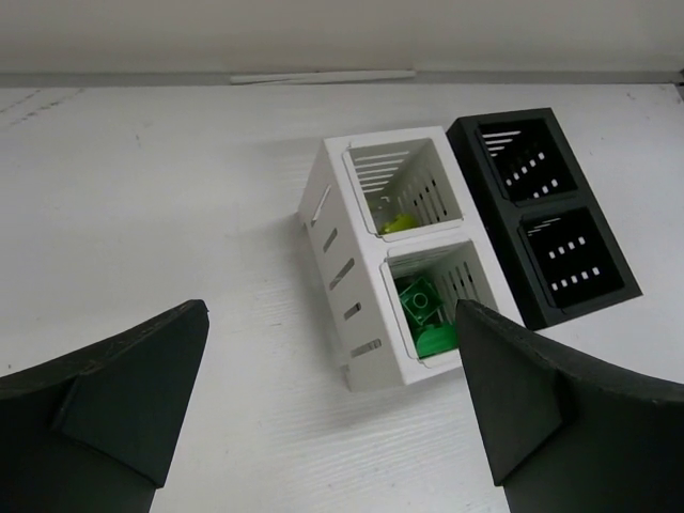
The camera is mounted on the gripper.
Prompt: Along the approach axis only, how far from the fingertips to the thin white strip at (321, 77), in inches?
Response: 16.0 inches.

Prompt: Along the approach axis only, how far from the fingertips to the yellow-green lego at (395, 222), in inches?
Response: 7.5 inches.

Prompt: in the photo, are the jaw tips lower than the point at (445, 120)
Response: Yes.

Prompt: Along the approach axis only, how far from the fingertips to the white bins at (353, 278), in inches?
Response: 4.4 inches.

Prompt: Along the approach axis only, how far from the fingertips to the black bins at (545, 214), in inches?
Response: 6.6 inches.

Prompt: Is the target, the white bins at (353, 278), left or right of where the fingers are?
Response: Right.

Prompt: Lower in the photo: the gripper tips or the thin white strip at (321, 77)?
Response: The gripper tips.

